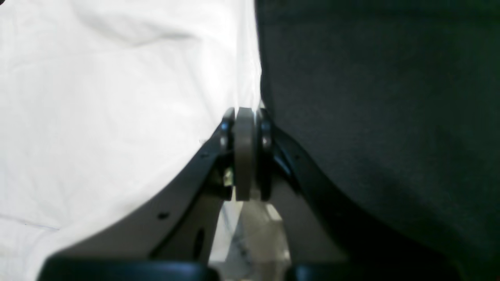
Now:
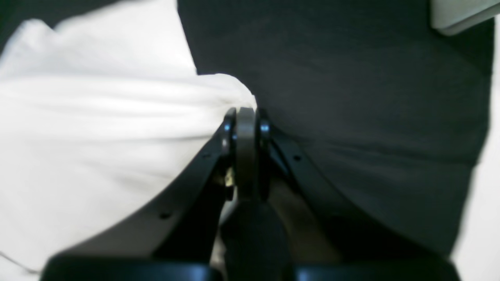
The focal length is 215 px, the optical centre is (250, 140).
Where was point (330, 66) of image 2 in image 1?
out of view
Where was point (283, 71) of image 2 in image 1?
out of view
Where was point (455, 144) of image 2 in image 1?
out of view
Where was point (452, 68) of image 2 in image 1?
out of view
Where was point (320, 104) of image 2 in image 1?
out of view
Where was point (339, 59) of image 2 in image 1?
out of view
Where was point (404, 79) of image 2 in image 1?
out of view
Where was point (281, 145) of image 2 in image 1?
on the gripper
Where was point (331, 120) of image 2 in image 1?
out of view
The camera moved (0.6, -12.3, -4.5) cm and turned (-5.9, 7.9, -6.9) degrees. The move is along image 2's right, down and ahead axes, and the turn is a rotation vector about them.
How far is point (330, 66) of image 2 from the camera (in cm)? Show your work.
Same point in image 1: out of view, so can't triangulate
Depth ≈ 21.2 cm
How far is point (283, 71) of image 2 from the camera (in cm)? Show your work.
Same point in image 1: out of view, so can't triangulate
Depth ≈ 21.1 cm
